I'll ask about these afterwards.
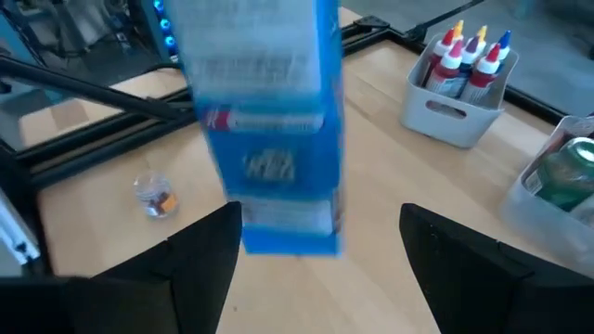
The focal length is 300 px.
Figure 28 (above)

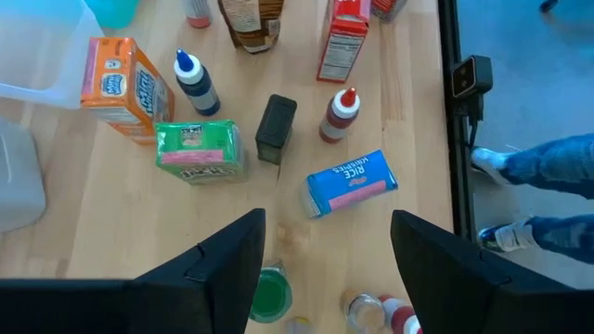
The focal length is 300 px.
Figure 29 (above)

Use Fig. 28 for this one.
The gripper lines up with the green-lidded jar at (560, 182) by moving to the right.
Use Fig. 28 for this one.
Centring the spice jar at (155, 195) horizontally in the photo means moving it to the right.
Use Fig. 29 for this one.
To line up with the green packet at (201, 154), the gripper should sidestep left.
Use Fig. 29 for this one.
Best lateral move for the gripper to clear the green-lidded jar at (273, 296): right.
